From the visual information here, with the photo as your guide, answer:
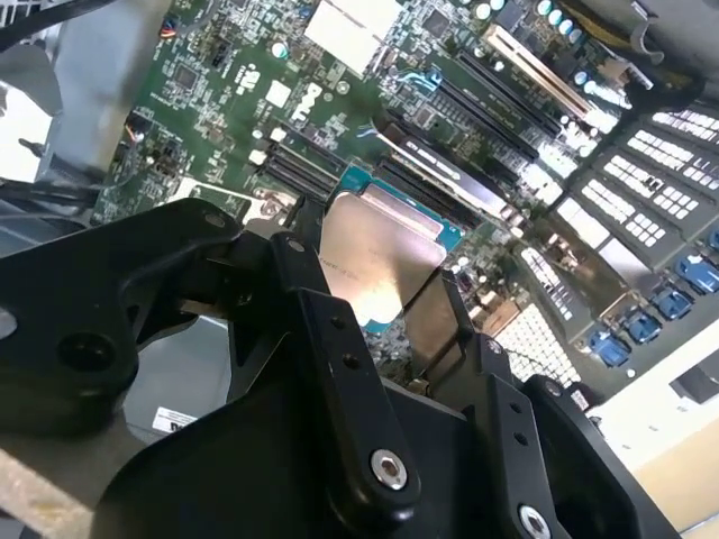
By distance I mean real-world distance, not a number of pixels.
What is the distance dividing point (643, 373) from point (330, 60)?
254mm

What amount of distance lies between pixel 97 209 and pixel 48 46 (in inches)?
4.25

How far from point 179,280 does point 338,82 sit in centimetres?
22.8

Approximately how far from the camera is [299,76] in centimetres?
28.2

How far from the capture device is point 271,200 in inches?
12.59

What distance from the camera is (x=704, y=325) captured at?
0.704 feet

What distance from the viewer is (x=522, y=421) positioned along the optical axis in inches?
3.49

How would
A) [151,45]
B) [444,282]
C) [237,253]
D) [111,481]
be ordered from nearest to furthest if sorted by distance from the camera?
[111,481]
[237,253]
[444,282]
[151,45]

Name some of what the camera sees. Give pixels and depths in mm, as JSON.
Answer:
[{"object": "cpu", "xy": [378, 253], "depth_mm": 144}]

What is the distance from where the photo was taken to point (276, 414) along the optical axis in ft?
0.238

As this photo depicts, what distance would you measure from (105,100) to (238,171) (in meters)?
0.100

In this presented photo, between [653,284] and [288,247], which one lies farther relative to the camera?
[653,284]

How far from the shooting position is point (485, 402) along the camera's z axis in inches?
3.60

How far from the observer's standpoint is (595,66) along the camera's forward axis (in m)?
0.283

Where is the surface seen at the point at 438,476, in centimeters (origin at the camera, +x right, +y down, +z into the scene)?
(1.3, 3.5, 7.3)

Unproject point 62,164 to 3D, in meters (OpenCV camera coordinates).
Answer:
(-0.217, -0.076, 0.321)

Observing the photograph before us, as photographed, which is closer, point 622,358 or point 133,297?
point 133,297

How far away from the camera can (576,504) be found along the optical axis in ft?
0.298
